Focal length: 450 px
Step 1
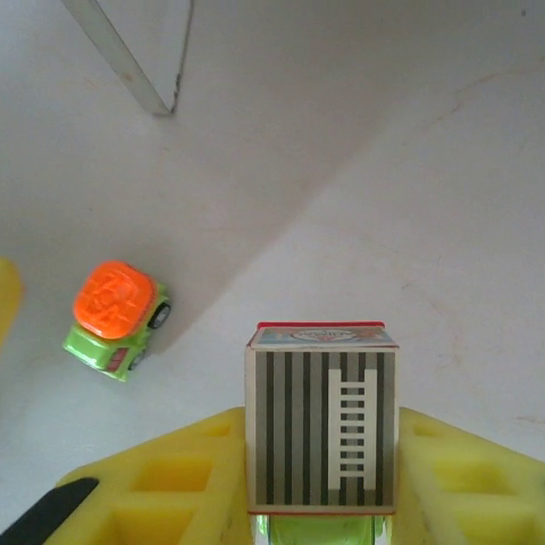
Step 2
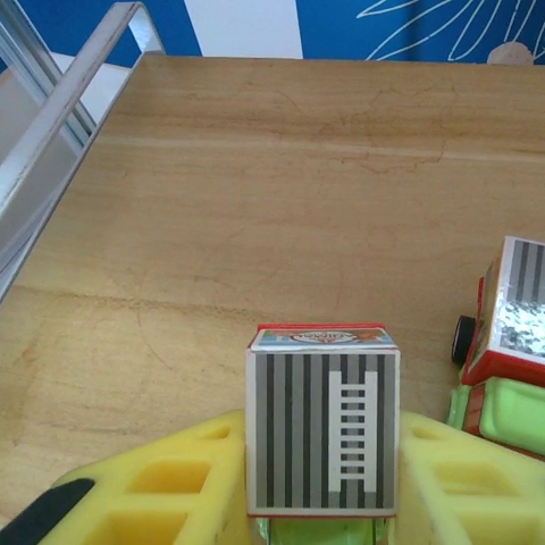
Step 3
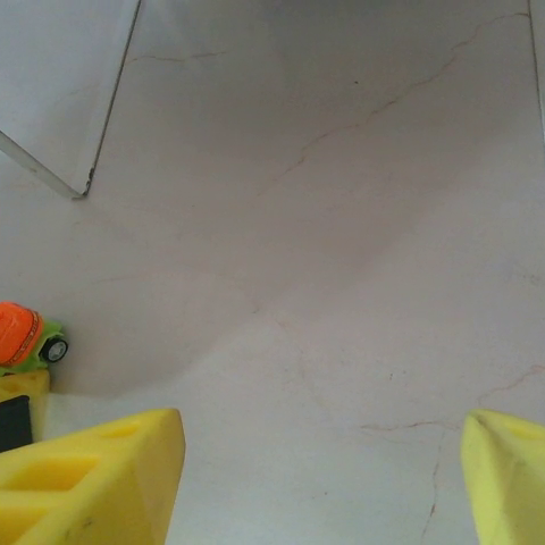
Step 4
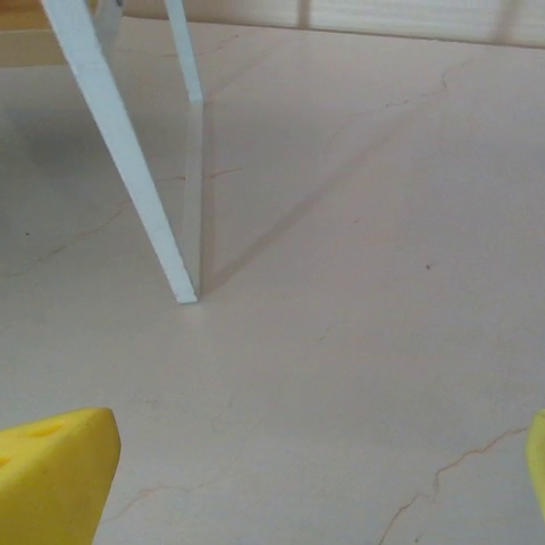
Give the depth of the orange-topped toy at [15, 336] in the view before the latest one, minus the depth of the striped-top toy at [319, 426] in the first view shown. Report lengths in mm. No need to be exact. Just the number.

138

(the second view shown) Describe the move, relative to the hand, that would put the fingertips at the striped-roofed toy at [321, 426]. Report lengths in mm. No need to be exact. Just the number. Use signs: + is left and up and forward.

[+0, +15, -13]

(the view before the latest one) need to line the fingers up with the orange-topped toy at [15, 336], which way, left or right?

left

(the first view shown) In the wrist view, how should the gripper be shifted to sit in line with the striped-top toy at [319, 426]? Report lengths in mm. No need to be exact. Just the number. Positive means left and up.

[+1, +14]

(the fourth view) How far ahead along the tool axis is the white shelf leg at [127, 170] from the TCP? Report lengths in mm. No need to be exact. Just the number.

106

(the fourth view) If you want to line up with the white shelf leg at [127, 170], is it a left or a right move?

left

